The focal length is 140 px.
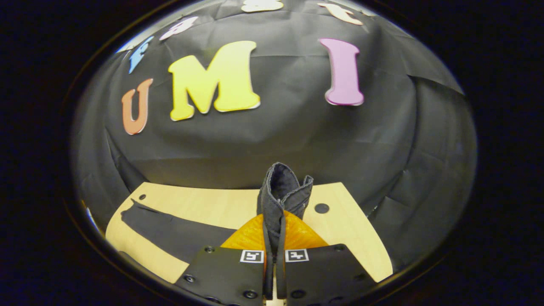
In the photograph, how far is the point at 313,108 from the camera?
39.3 cm

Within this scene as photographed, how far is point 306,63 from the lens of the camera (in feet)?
1.077

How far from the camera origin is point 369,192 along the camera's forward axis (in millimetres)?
542

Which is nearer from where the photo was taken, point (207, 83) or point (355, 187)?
point (207, 83)

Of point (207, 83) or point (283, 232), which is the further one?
point (207, 83)

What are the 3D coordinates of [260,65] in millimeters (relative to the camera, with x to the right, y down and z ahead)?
(-40, -324, 334)

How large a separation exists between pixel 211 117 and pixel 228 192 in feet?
1.139

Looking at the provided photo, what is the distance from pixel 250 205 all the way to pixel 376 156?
0.578 meters

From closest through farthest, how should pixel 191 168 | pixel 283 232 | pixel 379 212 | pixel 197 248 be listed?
1. pixel 283 232
2. pixel 197 248
3. pixel 191 168
4. pixel 379 212

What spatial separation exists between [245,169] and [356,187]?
1.700ft

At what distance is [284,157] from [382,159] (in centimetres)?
45.9

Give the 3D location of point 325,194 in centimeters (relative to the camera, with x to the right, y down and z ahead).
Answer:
(20.4, 16.8, 48.4)

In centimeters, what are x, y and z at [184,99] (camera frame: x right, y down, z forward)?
(-31.6, -23.2, 37.0)

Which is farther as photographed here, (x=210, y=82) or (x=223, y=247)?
(x=210, y=82)

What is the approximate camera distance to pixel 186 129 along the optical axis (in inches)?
16.28

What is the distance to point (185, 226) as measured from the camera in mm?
328

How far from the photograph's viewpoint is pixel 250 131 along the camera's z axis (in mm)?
421

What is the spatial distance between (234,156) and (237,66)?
0.353 m

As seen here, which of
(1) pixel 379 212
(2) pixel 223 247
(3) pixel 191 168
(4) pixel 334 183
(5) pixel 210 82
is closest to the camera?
(2) pixel 223 247

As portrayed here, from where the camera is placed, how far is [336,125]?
0.427m

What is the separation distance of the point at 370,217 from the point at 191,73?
1.315 meters

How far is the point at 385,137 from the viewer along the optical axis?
0.434 m

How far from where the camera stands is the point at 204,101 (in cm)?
37.8
